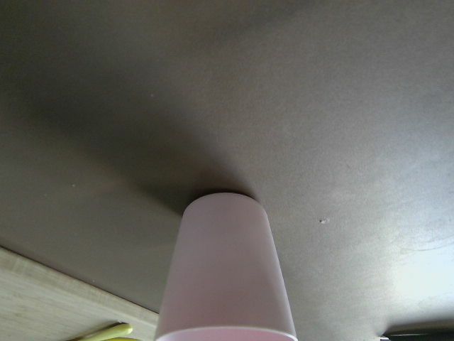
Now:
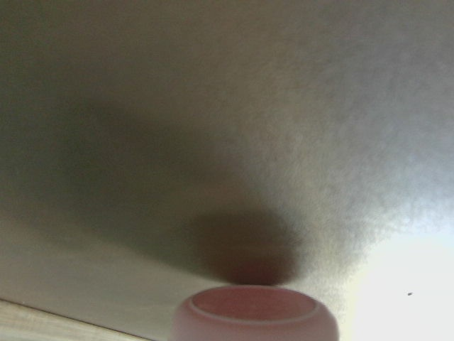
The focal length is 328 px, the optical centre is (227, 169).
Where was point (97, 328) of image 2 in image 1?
[142, 308]
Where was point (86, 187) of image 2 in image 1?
[143, 167]
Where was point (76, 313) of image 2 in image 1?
[128, 290]
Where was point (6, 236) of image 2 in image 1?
[101, 208]
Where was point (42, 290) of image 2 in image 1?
[109, 261]
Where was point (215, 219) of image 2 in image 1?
[198, 178]
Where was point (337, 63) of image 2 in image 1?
[216, 108]
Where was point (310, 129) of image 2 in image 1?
[218, 129]
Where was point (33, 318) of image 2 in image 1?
[99, 294]
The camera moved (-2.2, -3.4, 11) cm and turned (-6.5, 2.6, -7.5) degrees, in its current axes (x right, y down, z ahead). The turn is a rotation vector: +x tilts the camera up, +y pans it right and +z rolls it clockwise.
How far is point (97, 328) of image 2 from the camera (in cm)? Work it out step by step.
In image 1: (142, 308)
Lens distortion: small
Corrected for the turn = (142, 308) rotated by (6.5, -2.6, 7.5) degrees = (115, 255)
Shift in y = 255 - 328 = -73 px
Pixels from centre = 255 - 169 = 86 px
Depth = (focal length · move down - pixels from centre · move ahead) / shift = (328 · (-3.4) - 86 · 11) / (-73) = (-1115.2 - 946) / (-73) = -2061.2 / (-73) = 28.2 cm
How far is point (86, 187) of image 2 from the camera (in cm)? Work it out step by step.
In image 1: (143, 167)
Lens distortion: small
Corrected for the turn = (143, 167) rotated by (6.5, -2.6, 7.5) degrees = (130, 117)
Shift in y = 117 - 187 = -70 px
Pixels from centre = 117 - 169 = -52 px
Depth = (focal length · move down - pixels from centre · move ahead) / shift = (328 · (-3.4) - (-52) · 11) / (-70) = (-1115.2 - (-572)) / (-70) = -543.2 / (-70) = 7.8 cm
